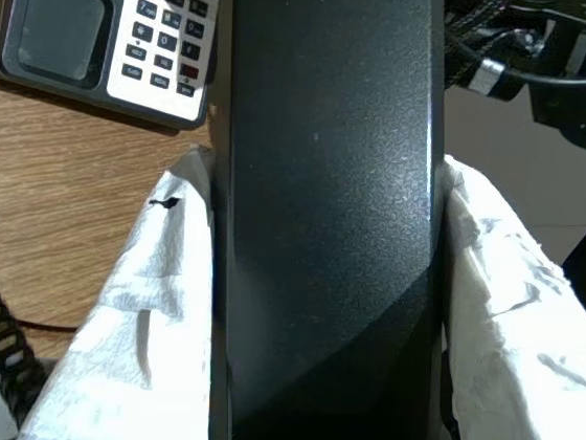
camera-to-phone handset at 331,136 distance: 100 mm
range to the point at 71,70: 403 mm
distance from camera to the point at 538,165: 875 mm
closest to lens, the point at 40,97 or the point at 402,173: the point at 402,173
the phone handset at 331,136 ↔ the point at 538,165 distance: 835 mm
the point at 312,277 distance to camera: 100 mm
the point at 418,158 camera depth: 100 mm
